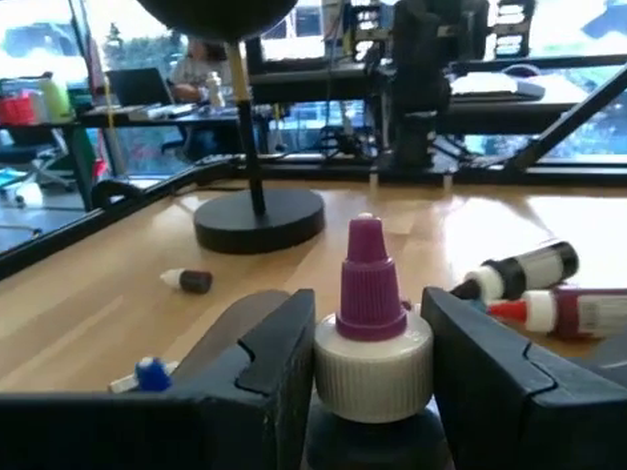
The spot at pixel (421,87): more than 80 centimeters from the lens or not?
no
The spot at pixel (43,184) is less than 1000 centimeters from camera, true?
yes
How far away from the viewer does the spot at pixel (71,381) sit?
The estimated depth of the spot at pixel (71,381) from the camera is 29.5 centimeters.
